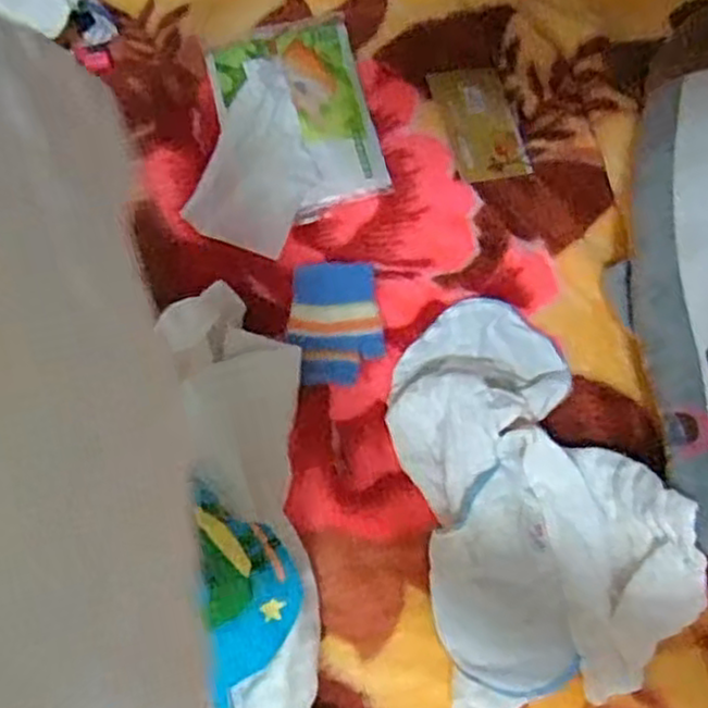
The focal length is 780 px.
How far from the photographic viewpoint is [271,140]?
509mm

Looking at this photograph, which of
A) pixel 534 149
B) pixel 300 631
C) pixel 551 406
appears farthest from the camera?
pixel 534 149

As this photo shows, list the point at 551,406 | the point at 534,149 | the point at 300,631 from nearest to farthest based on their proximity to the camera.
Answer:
the point at 300,631
the point at 551,406
the point at 534,149

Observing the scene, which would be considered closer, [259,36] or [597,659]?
[597,659]

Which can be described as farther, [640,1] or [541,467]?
[640,1]

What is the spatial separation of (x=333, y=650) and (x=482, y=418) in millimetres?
161

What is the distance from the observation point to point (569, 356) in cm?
51.8

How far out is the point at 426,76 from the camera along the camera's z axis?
538 millimetres

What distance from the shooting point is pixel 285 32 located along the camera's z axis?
0.544 m

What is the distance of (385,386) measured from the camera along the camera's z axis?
0.500 meters

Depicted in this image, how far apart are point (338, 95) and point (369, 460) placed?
0.824ft

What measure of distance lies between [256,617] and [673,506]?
0.233m

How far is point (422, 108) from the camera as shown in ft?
1.757

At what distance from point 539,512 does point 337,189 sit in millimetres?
244

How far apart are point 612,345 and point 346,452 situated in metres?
0.193

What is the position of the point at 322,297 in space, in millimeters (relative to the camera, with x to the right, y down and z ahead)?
(-20, -37, 508)

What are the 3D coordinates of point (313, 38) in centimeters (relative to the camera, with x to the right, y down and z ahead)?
(-2.8, -22.3, 54.4)

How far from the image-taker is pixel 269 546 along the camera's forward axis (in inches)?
16.61

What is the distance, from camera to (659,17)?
583 mm

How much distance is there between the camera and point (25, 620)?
113 mm

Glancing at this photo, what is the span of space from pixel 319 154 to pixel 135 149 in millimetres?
130

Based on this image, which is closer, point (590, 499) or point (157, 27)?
point (590, 499)

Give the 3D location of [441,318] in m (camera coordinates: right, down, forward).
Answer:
(0.056, -0.023, 0.498)
